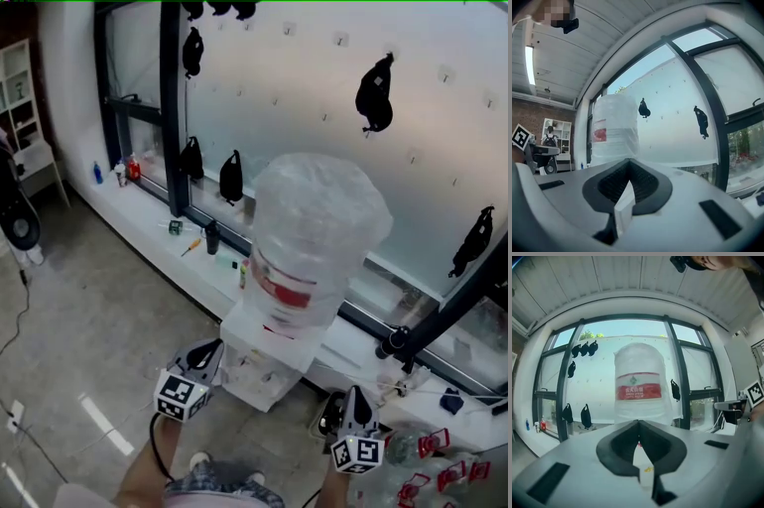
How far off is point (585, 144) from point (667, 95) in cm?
242.3

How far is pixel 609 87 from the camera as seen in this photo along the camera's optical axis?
5.522 feet

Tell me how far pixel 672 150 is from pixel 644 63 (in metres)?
1.39

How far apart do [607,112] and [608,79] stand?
5.998 ft

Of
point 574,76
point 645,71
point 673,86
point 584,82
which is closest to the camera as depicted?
point 673,86

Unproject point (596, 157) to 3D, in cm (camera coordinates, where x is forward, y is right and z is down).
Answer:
(29.1, -18.8, 14.4)

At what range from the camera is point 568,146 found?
6.814 feet

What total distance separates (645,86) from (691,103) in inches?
24.88

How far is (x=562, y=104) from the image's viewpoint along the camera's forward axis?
1952 millimetres

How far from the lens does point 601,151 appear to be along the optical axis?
0.928ft

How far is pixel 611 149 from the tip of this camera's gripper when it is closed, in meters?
0.20

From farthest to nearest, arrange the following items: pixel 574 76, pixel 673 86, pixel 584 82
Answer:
pixel 584 82, pixel 574 76, pixel 673 86

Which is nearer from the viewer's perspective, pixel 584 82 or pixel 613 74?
pixel 613 74

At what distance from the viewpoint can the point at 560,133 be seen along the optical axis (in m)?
1.91

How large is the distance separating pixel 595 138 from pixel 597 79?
1.91 m

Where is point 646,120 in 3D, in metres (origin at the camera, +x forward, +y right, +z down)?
(0.912, 0.106, -0.063)

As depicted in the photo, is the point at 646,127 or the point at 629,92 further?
the point at 629,92

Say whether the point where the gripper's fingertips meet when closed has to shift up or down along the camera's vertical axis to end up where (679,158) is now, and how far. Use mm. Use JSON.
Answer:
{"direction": "down", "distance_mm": 259}

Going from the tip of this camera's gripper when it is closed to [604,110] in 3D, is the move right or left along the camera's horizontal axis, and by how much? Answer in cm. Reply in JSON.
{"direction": "left", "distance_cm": 14.0}

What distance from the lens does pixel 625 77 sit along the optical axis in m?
1.32

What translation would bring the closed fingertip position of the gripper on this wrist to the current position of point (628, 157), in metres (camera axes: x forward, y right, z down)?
(0.185, -0.017, 0.082)

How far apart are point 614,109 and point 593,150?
22.2 centimetres

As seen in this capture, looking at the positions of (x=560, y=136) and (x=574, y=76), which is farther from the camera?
(x=560, y=136)

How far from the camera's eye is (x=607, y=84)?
1701 mm

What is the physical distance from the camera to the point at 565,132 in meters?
2.05

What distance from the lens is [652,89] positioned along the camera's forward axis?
2.984 ft

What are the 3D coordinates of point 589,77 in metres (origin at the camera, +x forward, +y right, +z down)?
(1.549, -1.300, -1.337)
